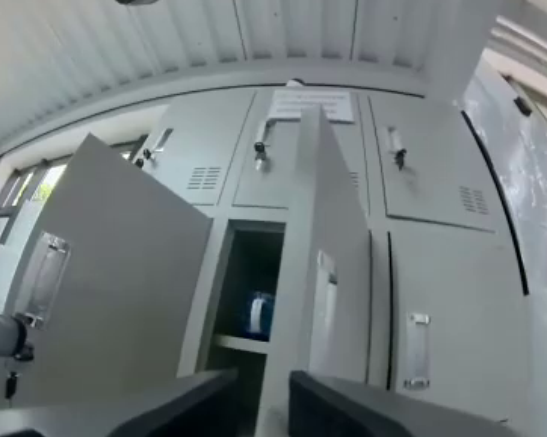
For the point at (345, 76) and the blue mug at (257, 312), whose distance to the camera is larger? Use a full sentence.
In this photo, of the point at (345, 76) and the blue mug at (257, 312), the more distant one is the point at (345, 76).

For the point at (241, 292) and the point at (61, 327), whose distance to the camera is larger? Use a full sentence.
In this photo, of the point at (241, 292) and the point at (61, 327), the more distant one is the point at (241, 292).

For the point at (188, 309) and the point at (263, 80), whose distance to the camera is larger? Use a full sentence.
In this photo, of the point at (188, 309) and the point at (263, 80), the more distant one is the point at (263, 80).

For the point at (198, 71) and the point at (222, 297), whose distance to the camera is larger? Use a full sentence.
In this photo, of the point at (198, 71) and the point at (222, 297), the more distant one is the point at (198, 71).

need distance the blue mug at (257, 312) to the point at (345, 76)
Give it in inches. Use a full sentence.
The vector from the blue mug at (257, 312) to the point at (345, 76) has a length of 62.1 in.

